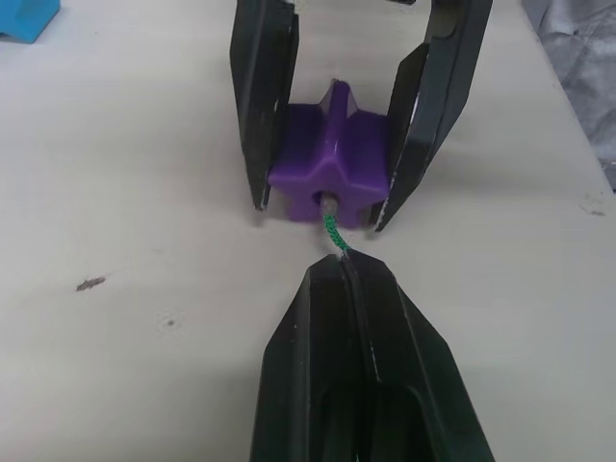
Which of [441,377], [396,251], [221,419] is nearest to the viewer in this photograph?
[441,377]

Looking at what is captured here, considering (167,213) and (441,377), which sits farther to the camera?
(167,213)

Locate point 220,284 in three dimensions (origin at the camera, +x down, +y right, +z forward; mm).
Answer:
(14, -23, 98)

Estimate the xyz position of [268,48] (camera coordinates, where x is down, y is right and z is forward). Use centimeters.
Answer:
(-4.4, -1.0, 9.1)

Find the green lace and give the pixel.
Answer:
[332,231]

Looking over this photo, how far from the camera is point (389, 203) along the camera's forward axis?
10.2cm

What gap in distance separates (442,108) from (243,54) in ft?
0.17

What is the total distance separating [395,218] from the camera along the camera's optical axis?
0.11 metres

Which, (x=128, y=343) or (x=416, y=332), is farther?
(x=128, y=343)

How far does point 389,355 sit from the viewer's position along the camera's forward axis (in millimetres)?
61

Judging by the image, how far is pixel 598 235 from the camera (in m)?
0.11

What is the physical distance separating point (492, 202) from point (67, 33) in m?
0.18

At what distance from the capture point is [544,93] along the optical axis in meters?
0.15

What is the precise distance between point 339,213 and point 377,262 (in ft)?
0.08

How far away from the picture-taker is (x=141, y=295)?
9.6 cm

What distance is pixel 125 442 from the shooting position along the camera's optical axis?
0.08m

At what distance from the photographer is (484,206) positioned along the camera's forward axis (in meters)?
0.11

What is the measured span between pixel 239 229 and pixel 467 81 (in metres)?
0.07
